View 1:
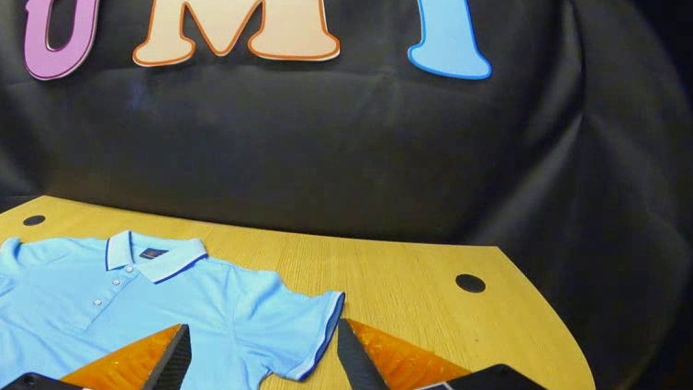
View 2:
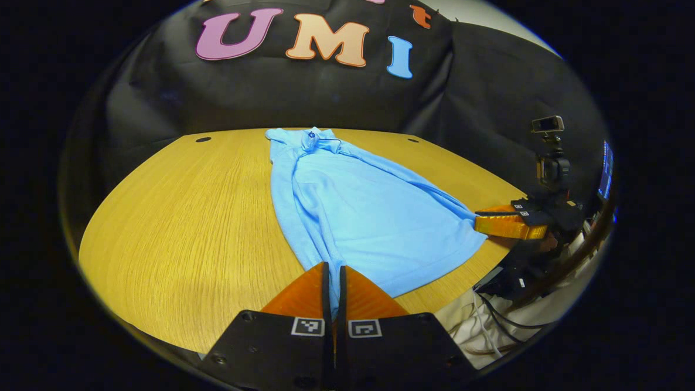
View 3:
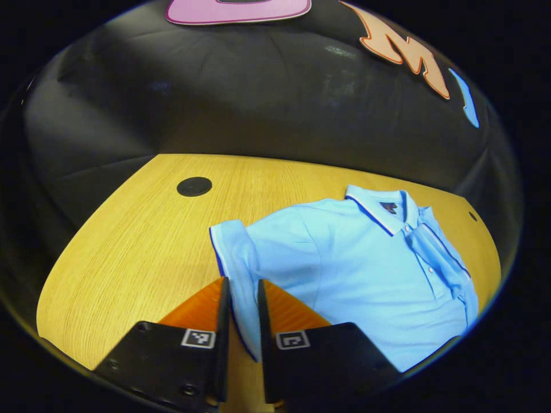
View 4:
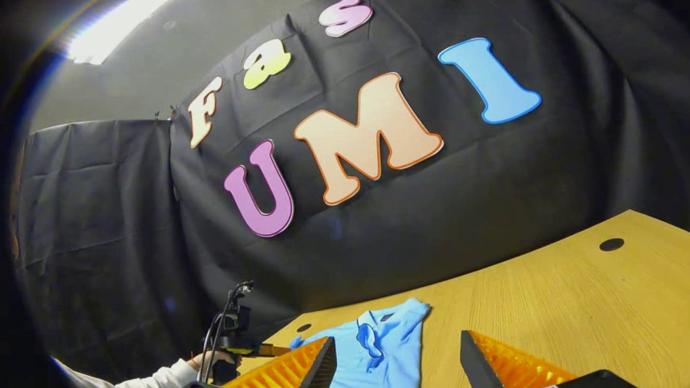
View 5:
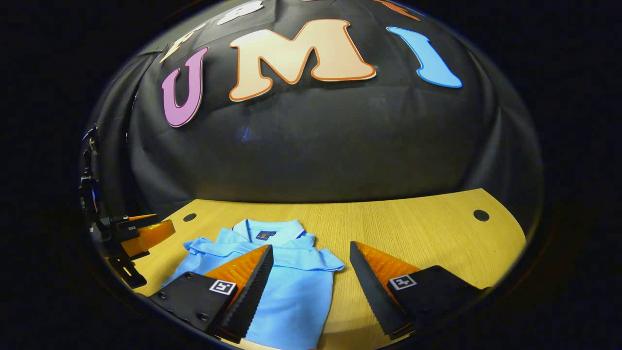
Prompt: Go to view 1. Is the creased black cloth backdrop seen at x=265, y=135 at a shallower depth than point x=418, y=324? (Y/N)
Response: N

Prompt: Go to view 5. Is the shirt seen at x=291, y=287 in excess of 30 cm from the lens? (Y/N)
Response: N

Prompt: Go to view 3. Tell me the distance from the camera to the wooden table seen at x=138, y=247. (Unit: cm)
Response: Estimated at 15.2 cm.

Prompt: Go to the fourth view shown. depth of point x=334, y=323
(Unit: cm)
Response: That's 63.6 cm.

